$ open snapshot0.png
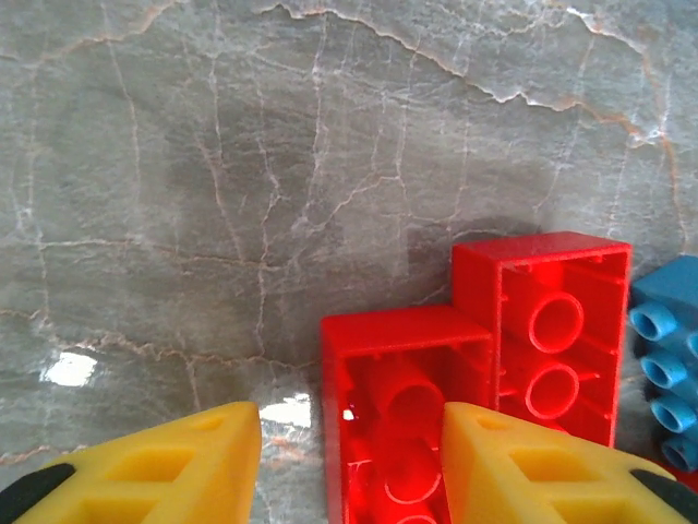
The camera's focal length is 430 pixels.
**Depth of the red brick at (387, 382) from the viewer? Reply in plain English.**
The estimated depth of the red brick at (387, 382) from the camera is 8.7 cm.

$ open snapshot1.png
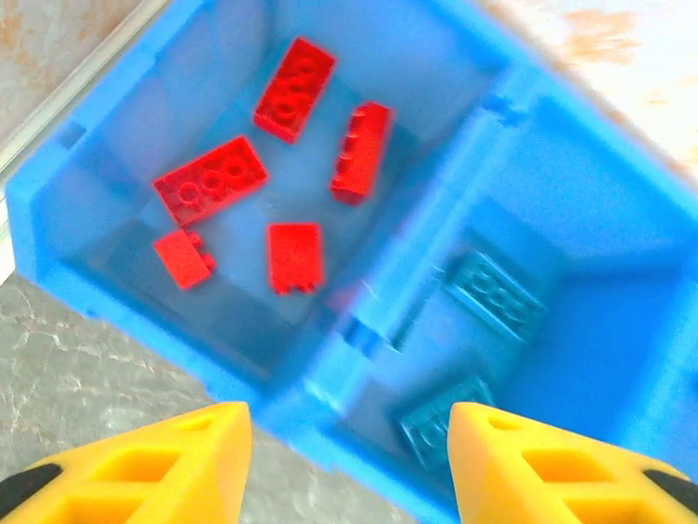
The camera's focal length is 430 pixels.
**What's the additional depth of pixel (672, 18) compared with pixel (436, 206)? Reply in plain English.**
The depth gap between pixel (436, 206) and the farther pixel (672, 18) is 9.1 cm.

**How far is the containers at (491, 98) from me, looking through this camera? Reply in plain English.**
The containers at (491, 98) lie at roughly 21.7 cm from the camera.

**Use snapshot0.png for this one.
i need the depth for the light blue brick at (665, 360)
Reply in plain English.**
From the lens, the light blue brick at (665, 360) is about 11.6 cm away.

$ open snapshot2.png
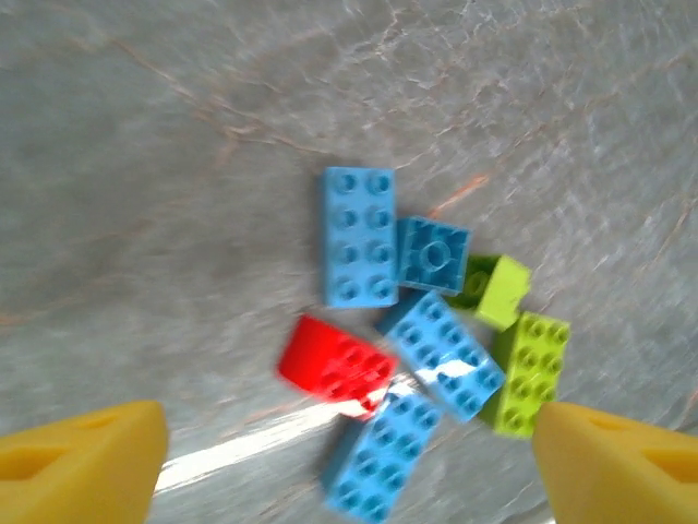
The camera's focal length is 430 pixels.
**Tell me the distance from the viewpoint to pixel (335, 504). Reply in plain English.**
As far as I can tell, pixel (335, 504) is 19.3 cm from the camera.

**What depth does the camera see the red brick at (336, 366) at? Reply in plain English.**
From the lens, the red brick at (336, 366) is about 19.4 cm away.

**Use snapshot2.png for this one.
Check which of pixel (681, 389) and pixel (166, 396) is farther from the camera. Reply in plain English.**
As for pixel (681, 389) and pixel (166, 396), the farther away is pixel (681, 389).

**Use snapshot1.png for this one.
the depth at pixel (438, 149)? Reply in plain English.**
The camera sees pixel (438, 149) at a depth of 25.0 cm.

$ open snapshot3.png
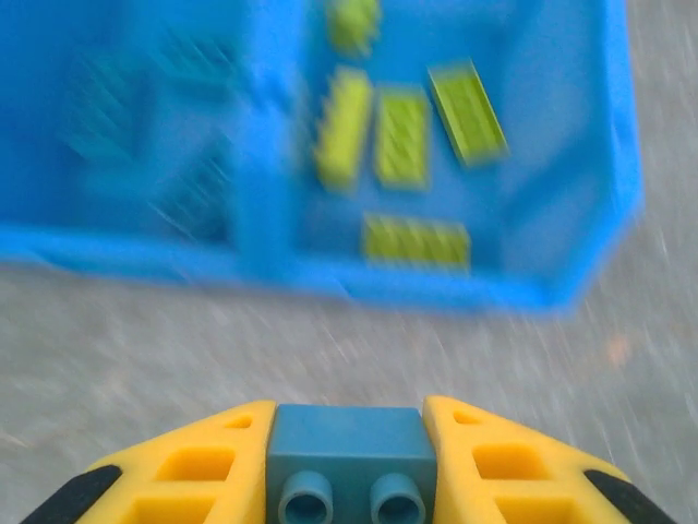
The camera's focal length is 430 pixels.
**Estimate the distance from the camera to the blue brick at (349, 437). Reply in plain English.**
From the lens, the blue brick at (349, 437) is about 7.3 cm away.

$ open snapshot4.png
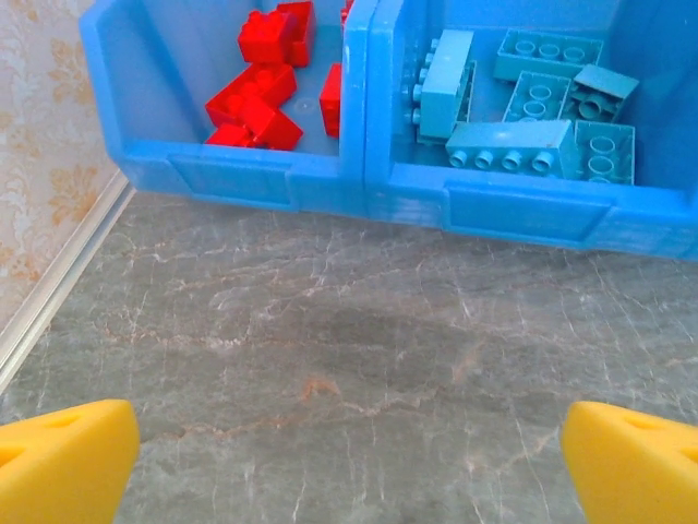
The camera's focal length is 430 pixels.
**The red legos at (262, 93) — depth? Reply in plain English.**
The camera is separated from the red legos at (262, 93) by 30.3 cm.

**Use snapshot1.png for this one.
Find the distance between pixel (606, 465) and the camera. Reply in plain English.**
The camera is separated from pixel (606, 465) by 6.4 cm.

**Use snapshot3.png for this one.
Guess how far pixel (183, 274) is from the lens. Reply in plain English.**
The photo places pixel (183, 274) at a depth of 22.0 cm.

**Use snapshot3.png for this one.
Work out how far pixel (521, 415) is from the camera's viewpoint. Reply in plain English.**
Seen from the camera, pixel (521, 415) lies at a depth of 25.2 cm.

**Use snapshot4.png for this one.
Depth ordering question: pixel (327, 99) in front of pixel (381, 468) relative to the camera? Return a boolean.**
False

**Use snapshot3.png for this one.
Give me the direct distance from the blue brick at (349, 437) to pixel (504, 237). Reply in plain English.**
A straight line from the blue brick at (349, 437) to pixel (504, 237) would be 22.5 cm long.

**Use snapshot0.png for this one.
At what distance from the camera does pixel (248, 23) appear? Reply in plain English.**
The range from the camera to pixel (248, 23) is 8.5 cm.

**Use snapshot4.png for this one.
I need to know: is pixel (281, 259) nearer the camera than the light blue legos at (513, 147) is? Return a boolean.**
False

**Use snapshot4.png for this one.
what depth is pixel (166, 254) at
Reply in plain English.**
Relative to the camera, pixel (166, 254) sits at a depth of 27.4 cm.

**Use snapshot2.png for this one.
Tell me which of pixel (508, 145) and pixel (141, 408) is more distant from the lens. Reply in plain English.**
Between pixel (508, 145) and pixel (141, 408), the one lying at greater depth is pixel (508, 145).

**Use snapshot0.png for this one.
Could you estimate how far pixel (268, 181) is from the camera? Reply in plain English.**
The depth of pixel (268, 181) is 9.2 cm.

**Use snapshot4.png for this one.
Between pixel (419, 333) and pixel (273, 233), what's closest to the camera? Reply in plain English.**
Of pixel (419, 333) and pixel (273, 233), nearest the camera position is pixel (419, 333).

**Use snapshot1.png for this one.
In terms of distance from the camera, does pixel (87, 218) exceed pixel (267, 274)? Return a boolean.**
False

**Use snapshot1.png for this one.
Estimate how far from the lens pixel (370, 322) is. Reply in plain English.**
The depth of pixel (370, 322) is 19.0 cm.

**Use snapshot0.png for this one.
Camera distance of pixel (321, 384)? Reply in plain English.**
Pixel (321, 384) sits 10.5 cm from the camera.

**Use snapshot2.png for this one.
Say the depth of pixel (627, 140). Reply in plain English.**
From the lens, pixel (627, 140) is about 26.6 cm away.

